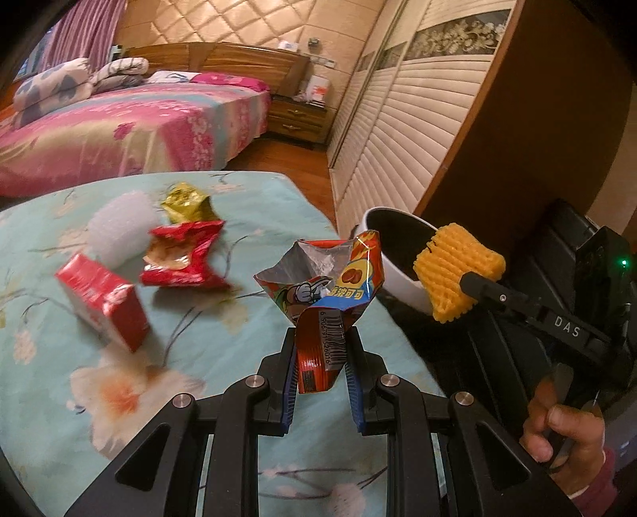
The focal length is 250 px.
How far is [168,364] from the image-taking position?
14.1cm

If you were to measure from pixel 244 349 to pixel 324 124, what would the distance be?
8.497 ft

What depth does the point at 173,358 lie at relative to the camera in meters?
0.146

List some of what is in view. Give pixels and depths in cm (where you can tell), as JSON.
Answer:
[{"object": "net", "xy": [458, 273]}, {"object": "torn colourful snack wrapper", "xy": [323, 292], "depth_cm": 10.7}, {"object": "pink bed", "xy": [120, 131]}, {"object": "red box", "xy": [106, 300]}, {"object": "light blue floral cloth", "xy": [60, 398]}]

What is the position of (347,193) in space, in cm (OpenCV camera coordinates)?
(14.1, -44.0, 134.2)

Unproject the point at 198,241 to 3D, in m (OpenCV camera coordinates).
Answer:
(-0.107, -0.026, 0.195)

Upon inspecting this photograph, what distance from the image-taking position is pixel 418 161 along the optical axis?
0.645m

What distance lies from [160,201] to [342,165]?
1.522 m

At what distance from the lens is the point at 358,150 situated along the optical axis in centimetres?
132.2

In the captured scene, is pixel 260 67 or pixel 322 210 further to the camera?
pixel 260 67

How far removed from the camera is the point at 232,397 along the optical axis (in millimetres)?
69

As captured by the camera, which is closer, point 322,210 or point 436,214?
point 436,214

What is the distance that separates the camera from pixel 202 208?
0.216m

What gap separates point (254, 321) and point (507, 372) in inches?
27.70

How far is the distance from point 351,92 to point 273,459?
2.479 m

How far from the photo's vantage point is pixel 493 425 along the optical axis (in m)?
0.051

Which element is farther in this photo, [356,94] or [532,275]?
[356,94]

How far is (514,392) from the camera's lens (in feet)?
1.510
